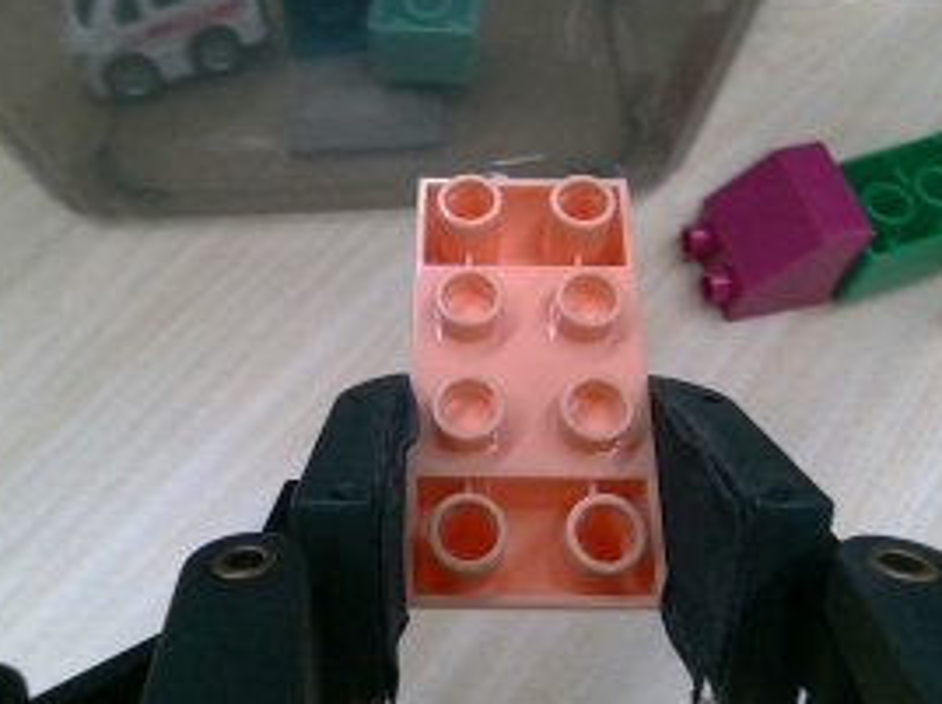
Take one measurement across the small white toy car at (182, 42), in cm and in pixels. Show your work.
Real size ≈ 4.3 cm
Opposite edges: (68, 42), (264, 42)
Size in pixels = 264 − 68 = 196 px
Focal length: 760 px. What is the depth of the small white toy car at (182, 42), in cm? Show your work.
Depth = focal length × real size / size in pixels = 760 × 4.3 / 196 = 16.7 cm
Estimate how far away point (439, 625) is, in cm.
17.5
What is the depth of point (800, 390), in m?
0.20
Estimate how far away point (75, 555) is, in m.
0.18
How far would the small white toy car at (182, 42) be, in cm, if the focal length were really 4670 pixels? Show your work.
Depth = focal length × real size / size in pixels = 4670 × 4.3 / 196 = 102.5 cm
